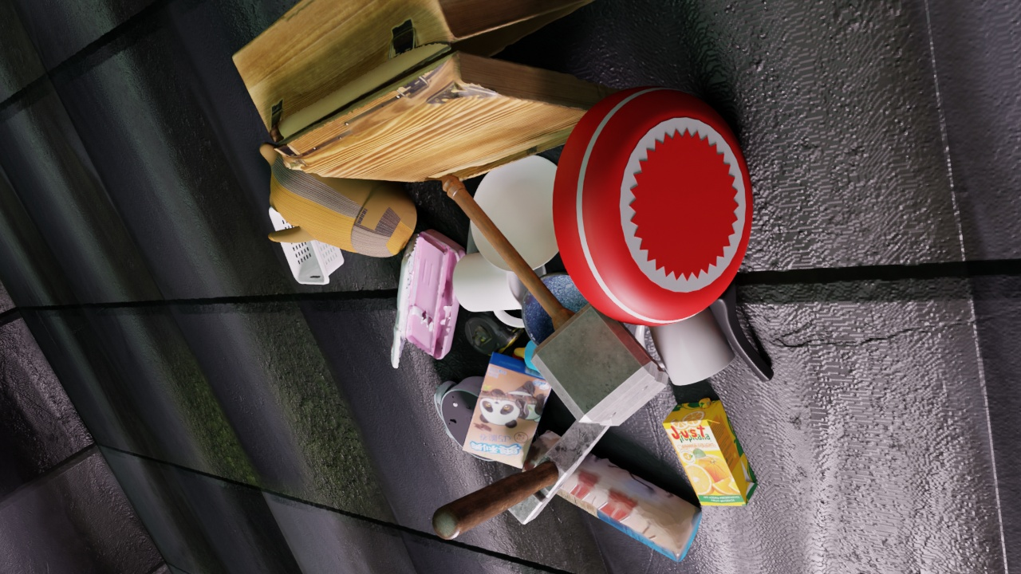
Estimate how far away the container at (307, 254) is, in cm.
111.7
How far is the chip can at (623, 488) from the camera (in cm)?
95.1
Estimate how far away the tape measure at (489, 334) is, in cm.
97.1
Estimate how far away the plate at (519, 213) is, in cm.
83.3
